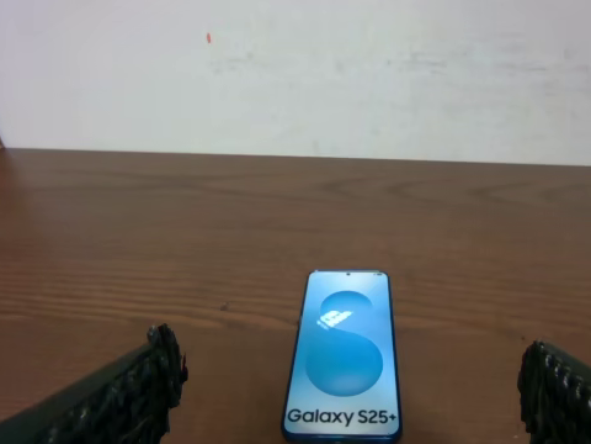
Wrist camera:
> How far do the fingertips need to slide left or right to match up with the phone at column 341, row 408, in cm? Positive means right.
-0.6
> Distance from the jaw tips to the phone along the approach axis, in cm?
10.5
